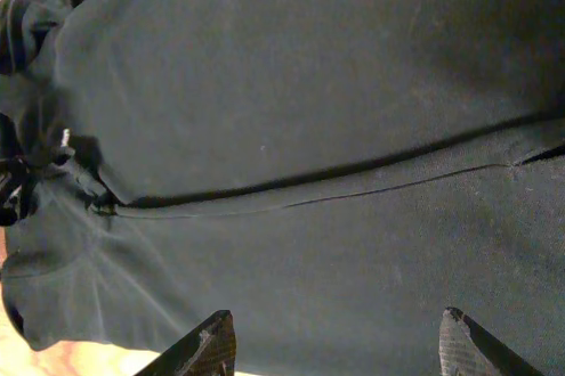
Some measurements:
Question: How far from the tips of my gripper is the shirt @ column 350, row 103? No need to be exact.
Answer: Around 6 inches to the shirt @ column 350, row 103.

